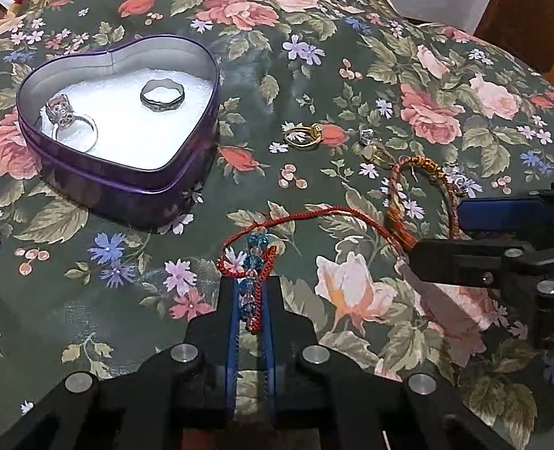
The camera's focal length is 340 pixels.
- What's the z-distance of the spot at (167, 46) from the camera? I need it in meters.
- 0.160 m
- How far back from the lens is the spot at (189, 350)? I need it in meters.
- 0.080 m
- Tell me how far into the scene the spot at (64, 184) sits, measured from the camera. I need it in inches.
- 4.9 in
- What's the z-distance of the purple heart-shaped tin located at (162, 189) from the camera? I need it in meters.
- 0.119 m
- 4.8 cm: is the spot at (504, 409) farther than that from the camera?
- Yes
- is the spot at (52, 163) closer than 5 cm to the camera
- No
